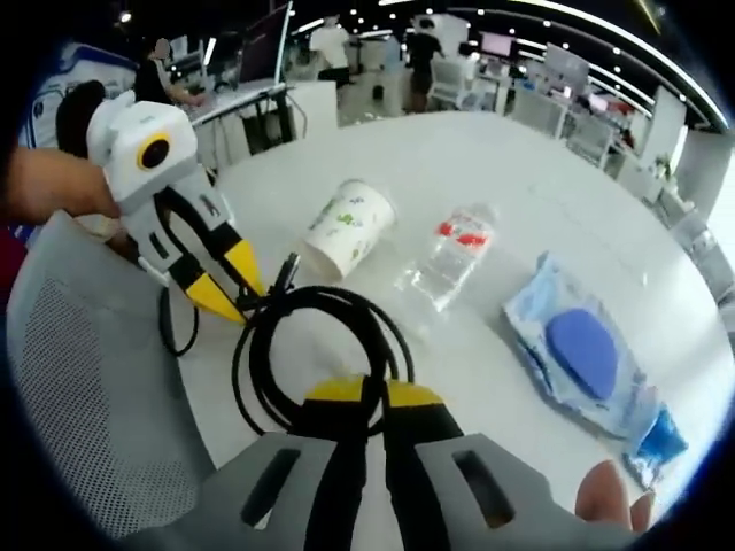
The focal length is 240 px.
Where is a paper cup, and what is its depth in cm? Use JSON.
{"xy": [358, 215], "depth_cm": 21.0}
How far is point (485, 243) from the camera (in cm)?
19.8
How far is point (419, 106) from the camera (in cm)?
288.9
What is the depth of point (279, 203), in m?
0.327
